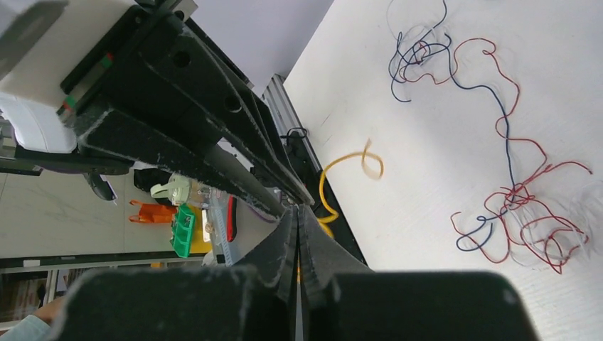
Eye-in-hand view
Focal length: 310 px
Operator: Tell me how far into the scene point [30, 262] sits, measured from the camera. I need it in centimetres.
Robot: ~213.4 cm
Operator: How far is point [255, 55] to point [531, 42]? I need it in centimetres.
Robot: ~59.1 cm
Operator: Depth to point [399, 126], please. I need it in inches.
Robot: ~19.4 in
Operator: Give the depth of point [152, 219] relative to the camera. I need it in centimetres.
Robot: ~275.1 cm
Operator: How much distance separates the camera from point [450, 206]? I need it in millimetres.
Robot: ~413 mm
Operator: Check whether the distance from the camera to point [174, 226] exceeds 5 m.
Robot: no
